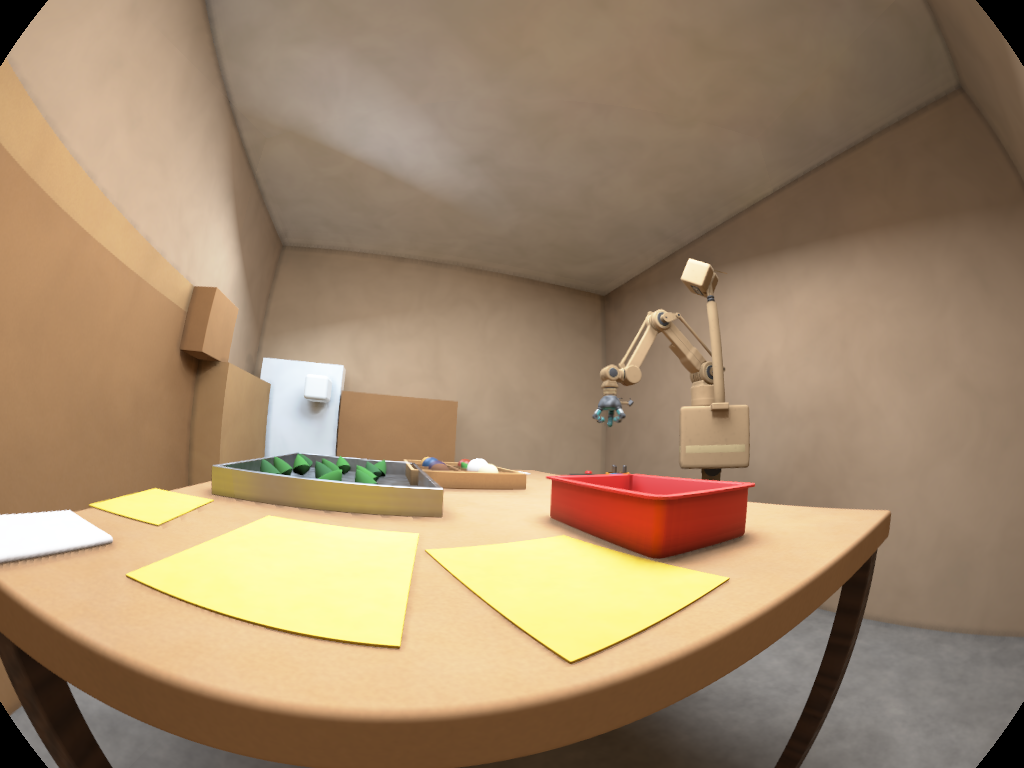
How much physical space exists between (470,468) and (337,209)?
221.0cm

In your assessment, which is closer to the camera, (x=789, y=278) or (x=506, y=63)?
(x=506, y=63)

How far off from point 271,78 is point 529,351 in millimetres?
2948

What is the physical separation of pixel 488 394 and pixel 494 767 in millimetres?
2765

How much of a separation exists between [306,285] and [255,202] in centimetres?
95.0

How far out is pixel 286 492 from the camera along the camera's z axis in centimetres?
57.8

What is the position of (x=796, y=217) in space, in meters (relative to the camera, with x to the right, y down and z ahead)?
(1.760, -1.030, 1.592)

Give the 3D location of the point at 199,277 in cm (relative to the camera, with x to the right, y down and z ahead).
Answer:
(-173.4, -59.1, 142.6)

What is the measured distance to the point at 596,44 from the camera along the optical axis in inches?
40.88

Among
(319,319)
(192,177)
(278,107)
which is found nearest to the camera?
(192,177)

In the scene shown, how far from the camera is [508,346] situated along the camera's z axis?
3.311m

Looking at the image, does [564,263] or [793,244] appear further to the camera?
[564,263]

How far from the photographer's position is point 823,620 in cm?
106.5

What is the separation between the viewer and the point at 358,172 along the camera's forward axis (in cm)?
191.6

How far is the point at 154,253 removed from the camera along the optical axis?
0.948 meters

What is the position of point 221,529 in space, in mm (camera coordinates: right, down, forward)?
(-397, 199, 356)

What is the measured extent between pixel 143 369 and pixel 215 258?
2.954ft

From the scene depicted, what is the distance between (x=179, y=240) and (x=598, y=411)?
218.8 centimetres

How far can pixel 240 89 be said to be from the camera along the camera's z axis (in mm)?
1047

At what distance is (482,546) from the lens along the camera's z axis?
1.587ft

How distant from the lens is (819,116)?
102.5 centimetres

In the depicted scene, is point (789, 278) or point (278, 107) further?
point (789, 278)

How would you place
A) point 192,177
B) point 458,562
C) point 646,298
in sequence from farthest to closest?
1. point 646,298
2. point 192,177
3. point 458,562
